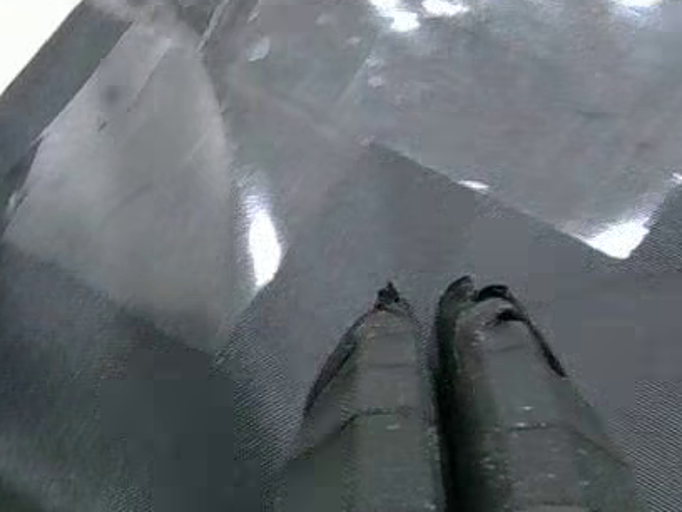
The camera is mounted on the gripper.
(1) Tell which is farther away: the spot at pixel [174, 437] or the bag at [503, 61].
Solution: That would be the bag at [503, 61].
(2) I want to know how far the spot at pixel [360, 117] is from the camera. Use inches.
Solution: It's about 5.2 inches away.
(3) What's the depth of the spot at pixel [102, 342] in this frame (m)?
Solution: I'd estimate 0.116 metres.
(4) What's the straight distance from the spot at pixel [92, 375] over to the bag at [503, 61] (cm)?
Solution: Approximately 9.7 centimetres.
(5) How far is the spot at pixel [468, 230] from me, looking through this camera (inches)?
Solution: It's roughly 4.9 inches from the lens.
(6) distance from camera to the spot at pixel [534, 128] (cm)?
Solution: 13.1 centimetres.
